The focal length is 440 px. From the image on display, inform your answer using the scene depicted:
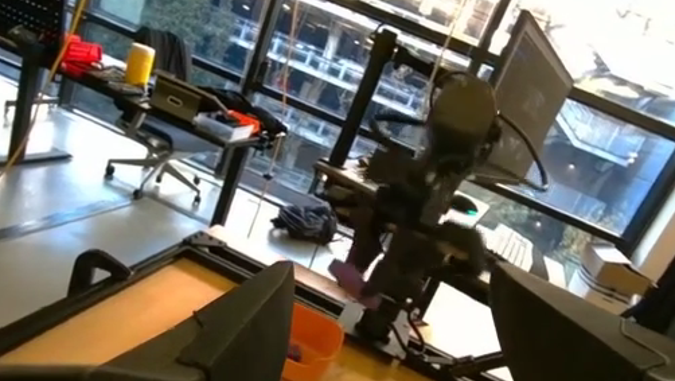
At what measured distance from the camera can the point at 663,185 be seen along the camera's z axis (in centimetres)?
309.8

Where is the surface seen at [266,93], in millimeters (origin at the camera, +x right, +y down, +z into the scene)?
(-578, -793, 3635)

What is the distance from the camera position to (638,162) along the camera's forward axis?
317.1 centimetres

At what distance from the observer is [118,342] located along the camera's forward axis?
54.8 centimetres

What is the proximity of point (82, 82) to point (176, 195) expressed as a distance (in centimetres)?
127.7

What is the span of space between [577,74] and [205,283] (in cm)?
327.8

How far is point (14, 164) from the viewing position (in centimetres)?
282.5

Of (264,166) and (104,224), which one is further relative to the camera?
(264,166)

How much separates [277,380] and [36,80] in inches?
123.25

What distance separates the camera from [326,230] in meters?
3.35

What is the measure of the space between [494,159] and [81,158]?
316.8 centimetres

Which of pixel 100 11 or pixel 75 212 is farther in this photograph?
pixel 100 11

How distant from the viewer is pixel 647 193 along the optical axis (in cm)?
318.7

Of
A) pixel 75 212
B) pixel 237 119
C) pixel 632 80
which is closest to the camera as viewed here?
pixel 237 119

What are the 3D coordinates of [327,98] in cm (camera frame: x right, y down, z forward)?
(-7.8, -73.2, 354.1)

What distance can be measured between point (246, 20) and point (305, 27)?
496mm

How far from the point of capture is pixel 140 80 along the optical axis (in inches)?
90.80

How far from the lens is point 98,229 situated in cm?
249.7

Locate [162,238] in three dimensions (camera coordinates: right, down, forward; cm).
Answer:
(-106.0, 29.5, 264.7)

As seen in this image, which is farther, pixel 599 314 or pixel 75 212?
pixel 75 212

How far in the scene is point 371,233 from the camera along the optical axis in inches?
18.99

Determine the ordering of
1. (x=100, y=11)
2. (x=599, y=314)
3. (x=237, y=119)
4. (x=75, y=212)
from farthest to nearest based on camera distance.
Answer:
(x=100, y=11)
(x=75, y=212)
(x=237, y=119)
(x=599, y=314)

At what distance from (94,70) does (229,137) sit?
2.737ft
